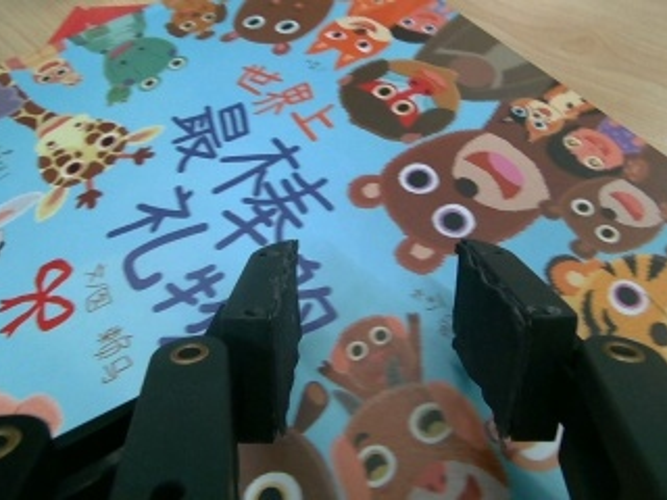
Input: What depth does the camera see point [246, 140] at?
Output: I'd estimate 15.4 cm.
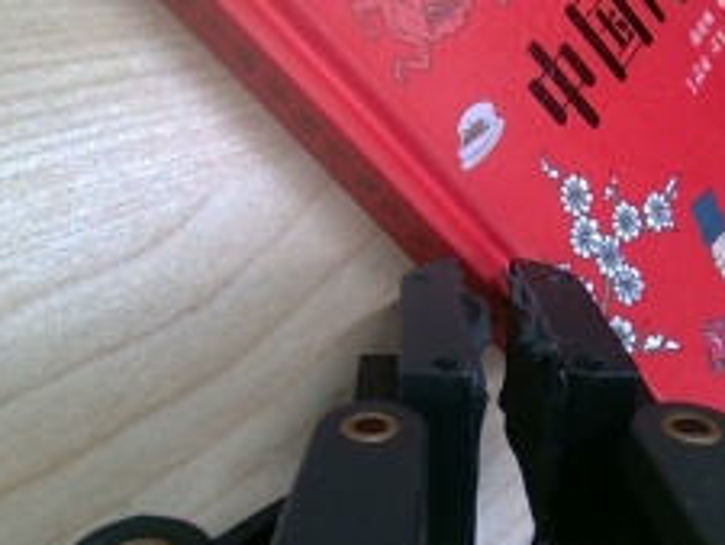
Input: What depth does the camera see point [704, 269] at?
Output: I'd estimate 12.2 cm.
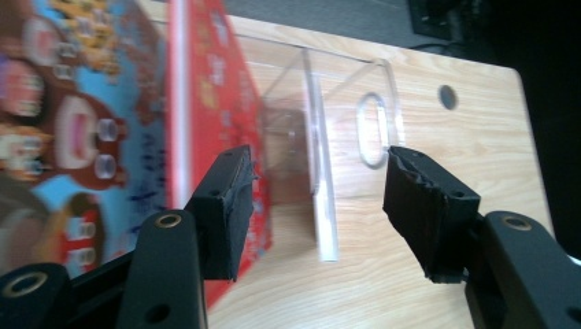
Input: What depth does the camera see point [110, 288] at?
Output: I'd estimate 6.3 cm.
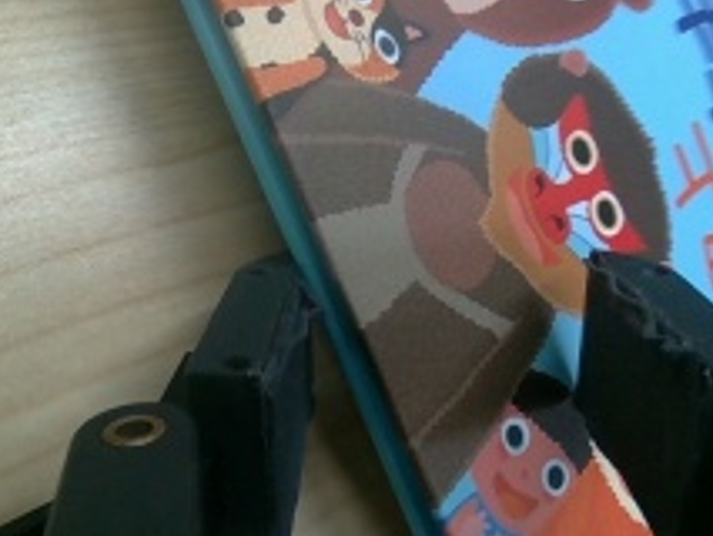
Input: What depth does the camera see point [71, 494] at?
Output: I'd estimate 6.1 cm.
